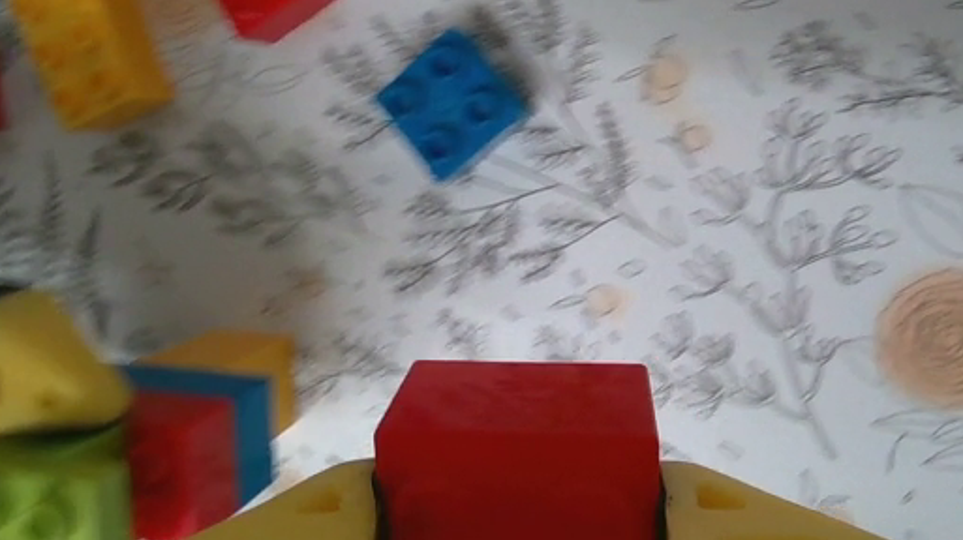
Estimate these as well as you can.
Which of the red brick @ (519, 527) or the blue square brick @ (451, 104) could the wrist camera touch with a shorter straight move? the red brick
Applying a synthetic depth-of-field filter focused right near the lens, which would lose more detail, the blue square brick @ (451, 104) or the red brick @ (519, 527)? the blue square brick
